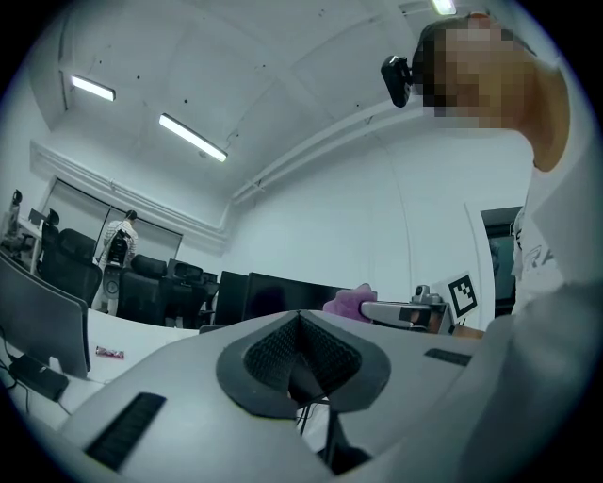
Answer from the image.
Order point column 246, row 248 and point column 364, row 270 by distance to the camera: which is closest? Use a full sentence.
Between point column 246, row 248 and point column 364, row 270, the one that comes first in depth is point column 364, row 270.
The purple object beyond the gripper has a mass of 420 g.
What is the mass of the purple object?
420 g.
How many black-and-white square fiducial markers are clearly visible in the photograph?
One.
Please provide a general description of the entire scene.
The photograph shows an indoor workspace with white walls, desks, dark office chairs and computer screens, with part of a gripper in the foreground. A person whose face is pixelated is close to the camera on the right, and another person stands in the background on the left. A purple object and a black-and-white patterned marker are also visible beyond the gripper.
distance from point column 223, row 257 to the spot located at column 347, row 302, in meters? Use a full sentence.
From point column 223, row 257 to the spot located at column 347, row 302 it is 3.62 m.
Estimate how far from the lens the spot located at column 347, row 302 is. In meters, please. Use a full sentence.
The camera is separated from the spot located at column 347, row 302 by 0.21 m.
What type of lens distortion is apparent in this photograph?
Wide-angle fisheye distortion.
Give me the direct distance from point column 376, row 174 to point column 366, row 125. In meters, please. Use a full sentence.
The vector from point column 376, row 174 to point column 366, row 125 has a length of 0.54 m.
